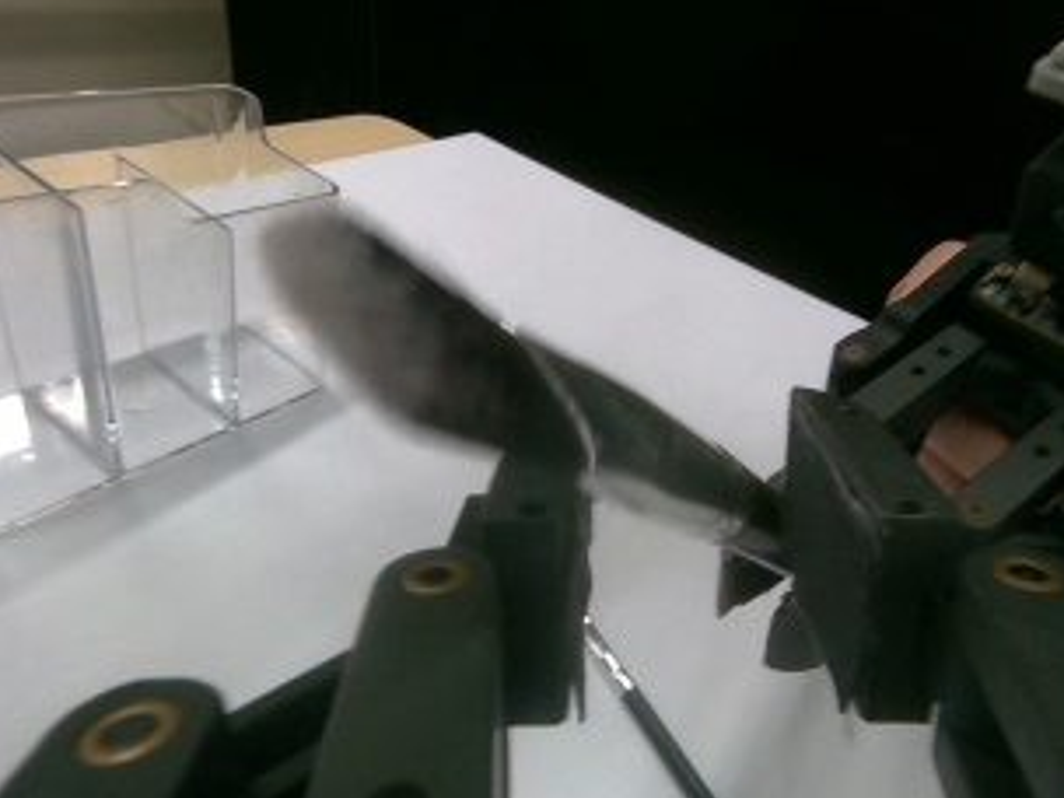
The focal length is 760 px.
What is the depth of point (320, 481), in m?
0.267
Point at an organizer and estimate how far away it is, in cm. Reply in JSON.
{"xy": [89, 337], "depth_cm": 20.9}
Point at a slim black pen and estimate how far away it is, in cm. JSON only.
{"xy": [614, 670], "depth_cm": 23.6}
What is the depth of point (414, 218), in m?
0.442
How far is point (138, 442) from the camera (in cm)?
24.1
